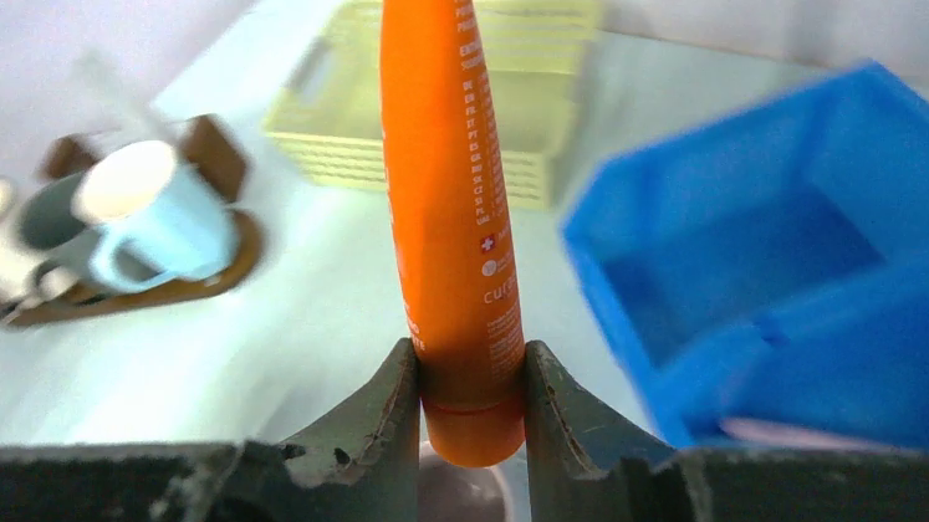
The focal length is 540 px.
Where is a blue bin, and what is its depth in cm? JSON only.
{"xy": [781, 239], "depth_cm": 42.7}
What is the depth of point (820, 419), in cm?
35.4
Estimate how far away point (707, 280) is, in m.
0.42
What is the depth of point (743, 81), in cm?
52.8
